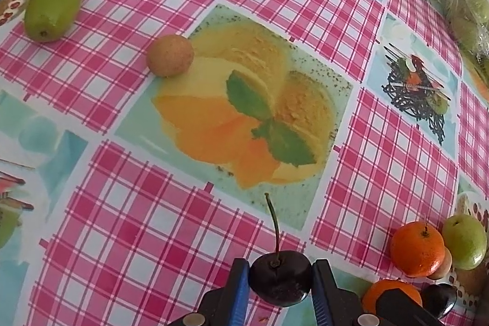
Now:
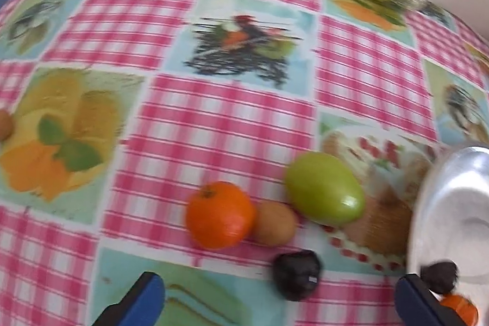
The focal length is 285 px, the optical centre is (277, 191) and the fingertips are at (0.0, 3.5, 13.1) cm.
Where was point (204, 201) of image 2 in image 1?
[422, 239]
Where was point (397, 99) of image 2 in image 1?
out of view
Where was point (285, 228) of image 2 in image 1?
[446, 267]
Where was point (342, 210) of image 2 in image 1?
[472, 262]
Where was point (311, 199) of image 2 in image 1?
[462, 250]
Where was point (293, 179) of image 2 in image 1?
[450, 230]
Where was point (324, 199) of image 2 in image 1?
[468, 252]
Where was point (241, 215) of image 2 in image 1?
[441, 256]
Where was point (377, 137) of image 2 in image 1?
[481, 204]
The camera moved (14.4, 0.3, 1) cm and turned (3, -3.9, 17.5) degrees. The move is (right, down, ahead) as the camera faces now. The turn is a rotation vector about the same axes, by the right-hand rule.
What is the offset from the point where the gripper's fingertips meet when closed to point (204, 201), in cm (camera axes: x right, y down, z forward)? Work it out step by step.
Match in image 1: (422, 239)
Lens distortion: too large to triangulate
Depth ~ 14.2 cm
Right of the camera ~ -3.8 cm
Down from the camera ~ 0.5 cm
Offset = (right, down, depth) - fingertips = (-3.8, 0.5, 14.2) - (0.0, 3.5, 13.1) = (-3.8, -3.0, 1.1) cm
Between the fingers? no
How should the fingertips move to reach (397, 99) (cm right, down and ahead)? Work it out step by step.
Match in image 1: out of view, so can't triangulate
Depth ~ 24.0 cm
Right of the camera ~ 11.2 cm
Down from the camera ~ -8.6 cm
Offset = (right, down, depth) - fingertips = (11.2, -8.6, 24.0) - (0.0, 3.5, 13.1) = (11.2, -12.1, 10.9) cm
Between the fingers? no
